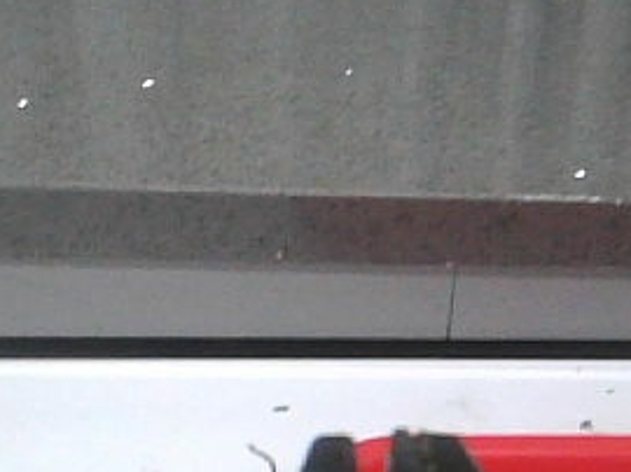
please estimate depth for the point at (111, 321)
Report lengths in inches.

23.3in

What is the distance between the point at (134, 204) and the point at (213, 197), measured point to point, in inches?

1.5in

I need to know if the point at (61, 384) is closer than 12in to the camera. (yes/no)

No

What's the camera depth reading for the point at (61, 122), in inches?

24.8in

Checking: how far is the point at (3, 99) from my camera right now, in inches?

26.0in

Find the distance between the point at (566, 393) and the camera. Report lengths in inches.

22.8in

